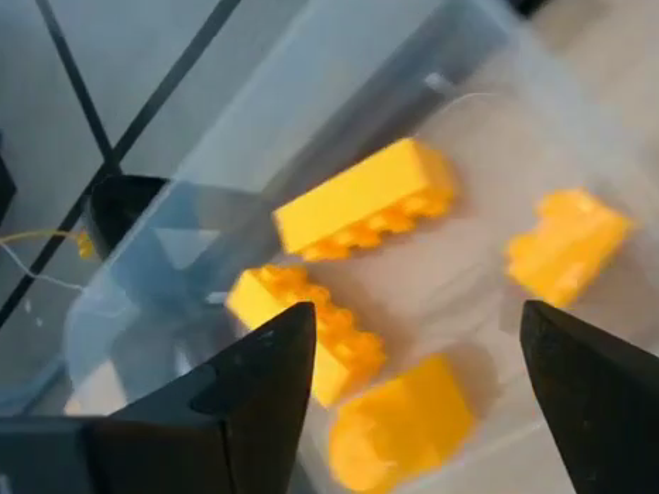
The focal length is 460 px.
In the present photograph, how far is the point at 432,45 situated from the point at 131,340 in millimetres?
178

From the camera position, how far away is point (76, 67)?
1.96m

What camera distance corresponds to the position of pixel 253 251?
0.746ft

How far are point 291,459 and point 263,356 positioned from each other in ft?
0.08

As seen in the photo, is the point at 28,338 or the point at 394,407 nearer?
the point at 394,407

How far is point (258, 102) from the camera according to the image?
132 millimetres

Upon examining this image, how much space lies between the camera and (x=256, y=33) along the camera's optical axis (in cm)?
136.0

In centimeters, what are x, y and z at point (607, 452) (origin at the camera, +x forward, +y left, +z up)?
(6.9, -4.5, -3.3)

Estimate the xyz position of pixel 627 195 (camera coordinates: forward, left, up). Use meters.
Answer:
(0.143, -0.100, 0.017)

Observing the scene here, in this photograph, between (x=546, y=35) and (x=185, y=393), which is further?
(x=546, y=35)

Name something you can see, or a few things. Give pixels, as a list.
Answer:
- clear bin (345,76)

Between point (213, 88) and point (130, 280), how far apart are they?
1.40m

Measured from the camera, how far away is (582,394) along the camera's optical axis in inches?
2.99

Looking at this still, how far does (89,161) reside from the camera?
190.8 centimetres

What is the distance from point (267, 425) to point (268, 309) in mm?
114

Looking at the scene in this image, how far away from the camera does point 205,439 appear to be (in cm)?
5.6

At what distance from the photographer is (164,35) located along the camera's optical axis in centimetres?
163.2

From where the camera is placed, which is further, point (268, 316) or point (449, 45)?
point (268, 316)
